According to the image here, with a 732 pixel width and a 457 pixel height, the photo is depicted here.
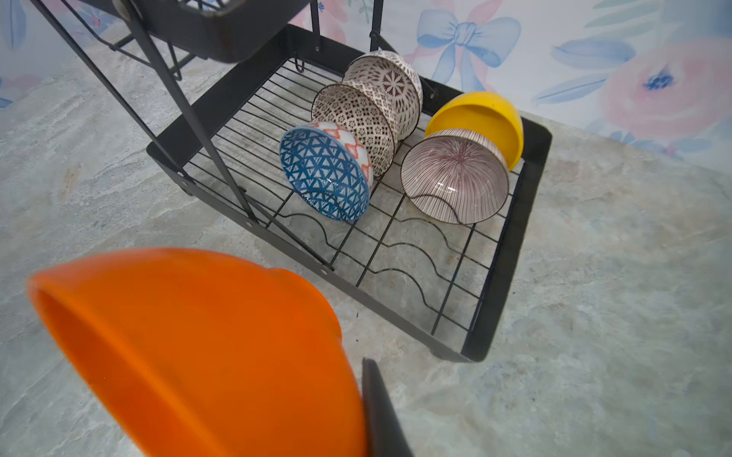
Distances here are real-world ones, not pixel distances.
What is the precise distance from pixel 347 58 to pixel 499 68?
23.6cm

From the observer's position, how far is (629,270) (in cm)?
31.5

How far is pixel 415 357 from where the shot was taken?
0.276 m

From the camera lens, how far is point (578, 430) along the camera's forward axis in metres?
0.251

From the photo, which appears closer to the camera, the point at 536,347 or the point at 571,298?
the point at 536,347

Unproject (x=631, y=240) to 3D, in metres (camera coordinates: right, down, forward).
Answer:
(0.370, 0.014, 0.331)

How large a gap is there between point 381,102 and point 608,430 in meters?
0.380

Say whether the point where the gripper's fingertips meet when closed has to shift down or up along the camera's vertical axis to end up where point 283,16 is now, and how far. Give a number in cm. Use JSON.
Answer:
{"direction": "up", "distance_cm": 13.8}

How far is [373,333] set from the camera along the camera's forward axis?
284 millimetres

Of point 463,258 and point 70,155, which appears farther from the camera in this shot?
point 70,155

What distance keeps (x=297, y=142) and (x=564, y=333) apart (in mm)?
362

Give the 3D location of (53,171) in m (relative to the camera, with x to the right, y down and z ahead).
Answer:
(-0.421, -0.078, 0.368)

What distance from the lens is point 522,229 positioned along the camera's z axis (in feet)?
0.844

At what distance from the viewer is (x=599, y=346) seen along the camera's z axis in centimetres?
28.1

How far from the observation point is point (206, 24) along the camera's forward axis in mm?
94

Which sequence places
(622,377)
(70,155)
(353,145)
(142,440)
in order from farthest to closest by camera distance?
(70,155) → (622,377) → (353,145) → (142,440)

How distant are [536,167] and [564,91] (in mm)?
178

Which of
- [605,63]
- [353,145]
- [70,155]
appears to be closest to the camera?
[353,145]

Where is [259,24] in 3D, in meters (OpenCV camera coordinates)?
(-0.035, -0.079, 0.105)

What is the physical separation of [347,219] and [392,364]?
15.8 cm

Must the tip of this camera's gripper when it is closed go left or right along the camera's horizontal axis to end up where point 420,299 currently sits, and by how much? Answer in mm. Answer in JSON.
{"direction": "right", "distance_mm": 88}

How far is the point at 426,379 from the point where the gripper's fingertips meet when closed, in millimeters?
216

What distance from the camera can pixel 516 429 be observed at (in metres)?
0.251

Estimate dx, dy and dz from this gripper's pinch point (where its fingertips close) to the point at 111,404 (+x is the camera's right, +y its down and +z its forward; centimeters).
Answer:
(-9.0, 1.4, 0.5)

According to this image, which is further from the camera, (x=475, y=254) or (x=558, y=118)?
(x=558, y=118)

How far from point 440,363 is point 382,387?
9.19 inches

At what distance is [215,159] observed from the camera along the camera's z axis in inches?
7.37
